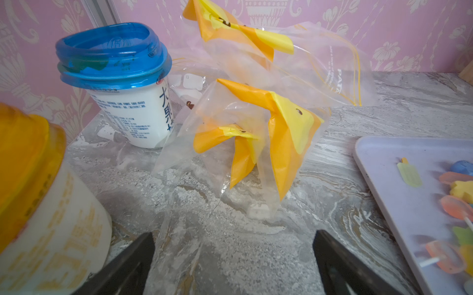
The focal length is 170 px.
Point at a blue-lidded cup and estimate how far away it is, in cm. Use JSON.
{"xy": [115, 62], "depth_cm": 13.9}
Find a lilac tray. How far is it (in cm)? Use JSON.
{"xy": [419, 222], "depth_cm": 15.4}
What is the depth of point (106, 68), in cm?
13.7
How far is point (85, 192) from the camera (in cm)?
12.4
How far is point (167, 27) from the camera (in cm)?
36.2
